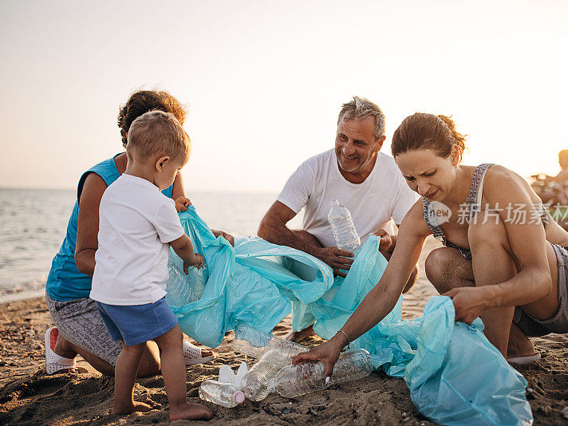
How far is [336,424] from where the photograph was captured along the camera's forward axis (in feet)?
6.52

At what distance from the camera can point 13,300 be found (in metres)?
5.67

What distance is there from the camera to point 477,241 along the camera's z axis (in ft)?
7.60

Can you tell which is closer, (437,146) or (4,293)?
(437,146)

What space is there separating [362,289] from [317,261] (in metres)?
0.34

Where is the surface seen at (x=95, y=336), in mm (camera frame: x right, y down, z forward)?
(-1165, 761, 2764)

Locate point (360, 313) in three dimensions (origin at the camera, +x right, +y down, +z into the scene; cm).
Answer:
(42, 55, 247)

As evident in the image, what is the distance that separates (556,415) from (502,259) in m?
0.72

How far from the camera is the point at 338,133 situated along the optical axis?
362 cm

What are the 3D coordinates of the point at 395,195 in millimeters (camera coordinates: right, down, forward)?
(938, -151, 3764)

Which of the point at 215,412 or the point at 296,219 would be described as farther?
the point at 296,219

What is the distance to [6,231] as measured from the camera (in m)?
12.7

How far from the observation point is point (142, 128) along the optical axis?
218 centimetres

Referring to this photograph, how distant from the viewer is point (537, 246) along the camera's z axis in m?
2.07

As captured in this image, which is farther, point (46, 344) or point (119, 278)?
point (46, 344)

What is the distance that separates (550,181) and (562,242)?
7.06 metres

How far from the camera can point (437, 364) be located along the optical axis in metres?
1.92

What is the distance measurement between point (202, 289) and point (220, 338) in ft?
1.10

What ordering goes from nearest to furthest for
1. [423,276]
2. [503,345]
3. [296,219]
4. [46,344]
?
[503,345] < [46,344] < [423,276] < [296,219]

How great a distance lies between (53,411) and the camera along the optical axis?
2407 mm

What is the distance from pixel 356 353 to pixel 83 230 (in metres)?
1.74

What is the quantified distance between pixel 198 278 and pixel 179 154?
884 mm

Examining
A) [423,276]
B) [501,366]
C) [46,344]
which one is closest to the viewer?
[501,366]
